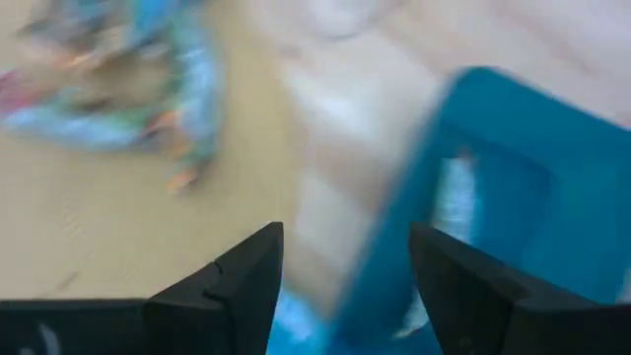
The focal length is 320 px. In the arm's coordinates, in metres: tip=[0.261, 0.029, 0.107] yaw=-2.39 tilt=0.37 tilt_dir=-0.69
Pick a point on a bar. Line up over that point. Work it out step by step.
Bar: at (456, 187)
Going straight down, the gripper lands at: (340, 207)
Gap right in the picture ≈ 0.079 m
Gap up in the picture ≈ 0.015 m
Picture right, in the arm's axes = (cos(yaw), sin(yaw)) = (cos(-2.39), sin(-2.39)) = (-0.731, -0.683)
Picture up, in the arm's axes = (-sin(yaw), cos(yaw)) = (0.683, -0.731)
Move = gap right × picture right + gap up × picture up = 0.079 × (-0.731, -0.683) + 0.015 × (0.683, -0.731) = (-0.048, -0.065) m
Target = tip + move = (0.261, 0.029) + (-0.048, -0.065) = (0.213, -0.036) m
Distance to move = √((-0.048)² + (-0.065)²) = 0.081 m
Lined up before moving (within 0.02 m)? 0.081 ≥ 0.02, so no
